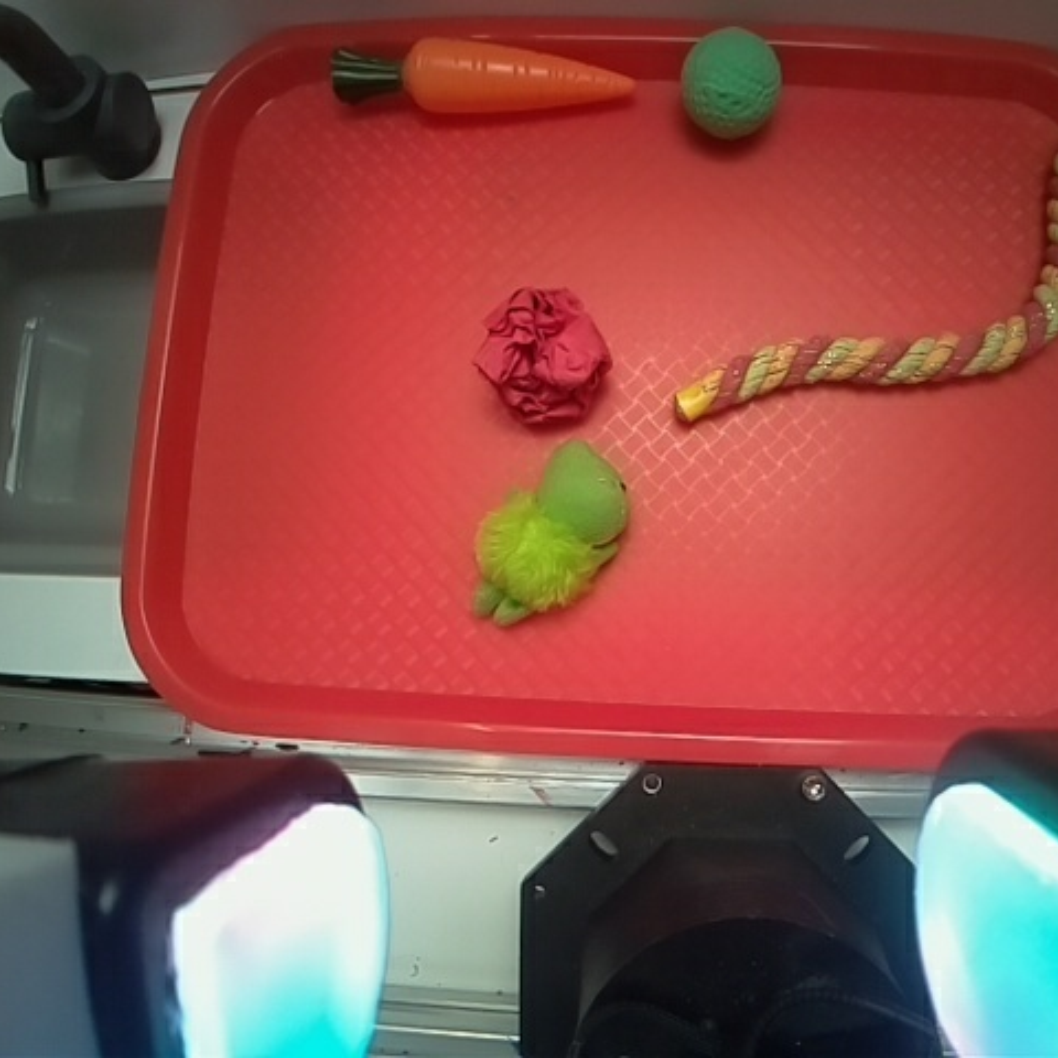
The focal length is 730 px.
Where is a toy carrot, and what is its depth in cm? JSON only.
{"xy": [494, 76], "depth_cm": 29.8}
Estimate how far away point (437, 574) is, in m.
0.290
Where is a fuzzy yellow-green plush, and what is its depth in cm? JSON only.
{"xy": [552, 536], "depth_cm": 27.2}
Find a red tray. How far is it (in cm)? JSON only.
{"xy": [880, 620], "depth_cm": 28.4}
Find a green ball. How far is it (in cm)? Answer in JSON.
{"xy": [730, 82], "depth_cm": 28.5}
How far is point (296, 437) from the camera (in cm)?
29.7
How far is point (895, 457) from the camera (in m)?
0.290
